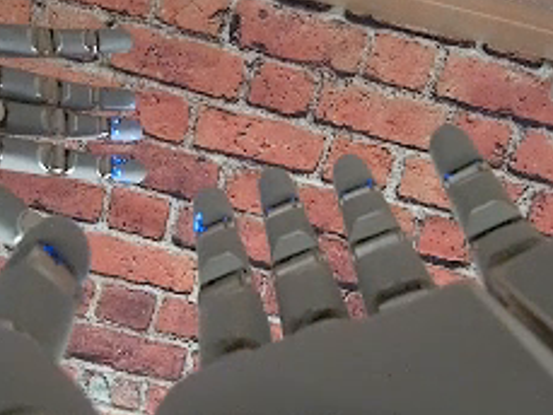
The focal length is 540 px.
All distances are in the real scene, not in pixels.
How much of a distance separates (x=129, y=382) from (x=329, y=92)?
496 mm

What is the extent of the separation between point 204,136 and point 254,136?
2.71 inches

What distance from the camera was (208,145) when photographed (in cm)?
73.0

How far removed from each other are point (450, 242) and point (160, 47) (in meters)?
0.473

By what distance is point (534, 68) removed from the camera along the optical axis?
0.731m

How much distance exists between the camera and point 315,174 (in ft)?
2.445

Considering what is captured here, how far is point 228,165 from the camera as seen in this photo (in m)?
0.737

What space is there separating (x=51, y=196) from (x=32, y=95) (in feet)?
1.452

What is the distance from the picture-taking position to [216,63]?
706 mm

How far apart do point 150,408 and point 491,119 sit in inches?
24.95

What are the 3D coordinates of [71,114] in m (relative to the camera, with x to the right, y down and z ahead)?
(-0.135, -0.056, 0.346)

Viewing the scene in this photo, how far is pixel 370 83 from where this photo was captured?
0.722 meters

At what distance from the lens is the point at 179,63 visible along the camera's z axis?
70.3 cm

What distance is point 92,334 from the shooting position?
0.792m

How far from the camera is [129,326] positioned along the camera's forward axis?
791 mm

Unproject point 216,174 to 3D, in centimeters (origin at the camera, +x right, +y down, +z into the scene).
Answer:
(-8.5, -4.2, 73.8)

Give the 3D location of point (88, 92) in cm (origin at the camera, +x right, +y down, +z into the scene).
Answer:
(-12.7, -7.1, 35.3)

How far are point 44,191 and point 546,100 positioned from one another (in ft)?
2.286
